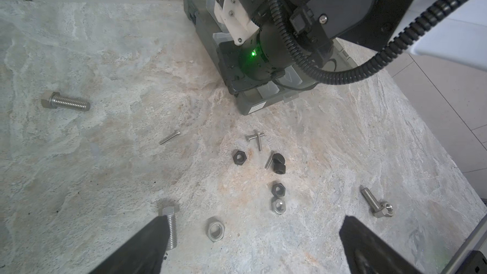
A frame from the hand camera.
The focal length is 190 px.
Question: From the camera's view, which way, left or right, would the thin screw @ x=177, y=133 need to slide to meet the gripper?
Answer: right

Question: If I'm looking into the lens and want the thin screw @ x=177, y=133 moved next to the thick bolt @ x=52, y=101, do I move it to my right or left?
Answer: right

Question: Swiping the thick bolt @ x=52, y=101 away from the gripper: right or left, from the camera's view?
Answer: left

